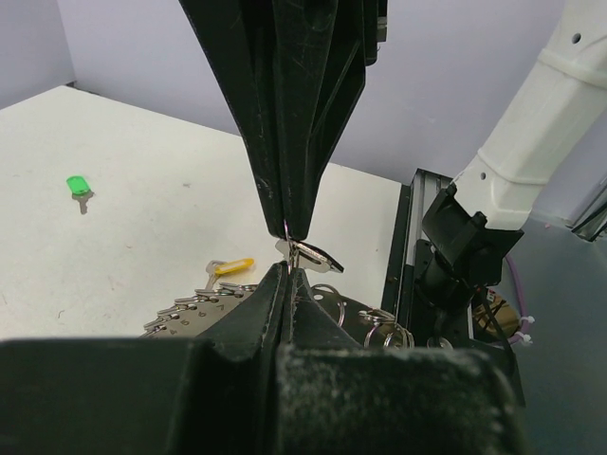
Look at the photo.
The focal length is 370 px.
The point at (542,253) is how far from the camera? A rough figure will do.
23 inches or so.

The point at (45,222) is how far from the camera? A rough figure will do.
18 inches or so.

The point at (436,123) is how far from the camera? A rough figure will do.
25 inches or so.

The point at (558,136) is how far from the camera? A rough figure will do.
12 inches or so.

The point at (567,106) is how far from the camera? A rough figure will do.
11 inches or so.

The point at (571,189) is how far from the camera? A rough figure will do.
24 inches or so.

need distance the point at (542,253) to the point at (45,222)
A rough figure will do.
Estimated: 28 inches.

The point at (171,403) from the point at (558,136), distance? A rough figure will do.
The distance is about 14 inches.

